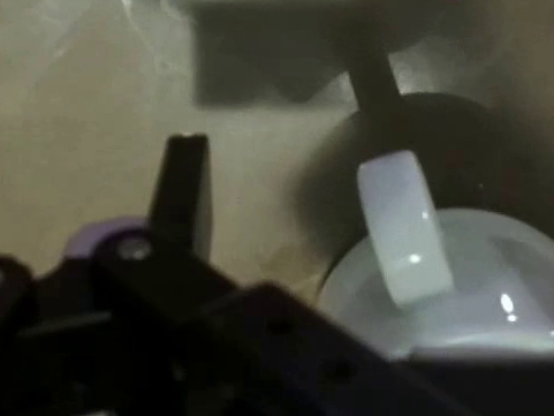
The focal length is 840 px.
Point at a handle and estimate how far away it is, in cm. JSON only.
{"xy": [403, 228], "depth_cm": 17.1}
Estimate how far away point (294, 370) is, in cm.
8.5
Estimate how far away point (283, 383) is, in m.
0.083
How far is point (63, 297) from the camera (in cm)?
11.2
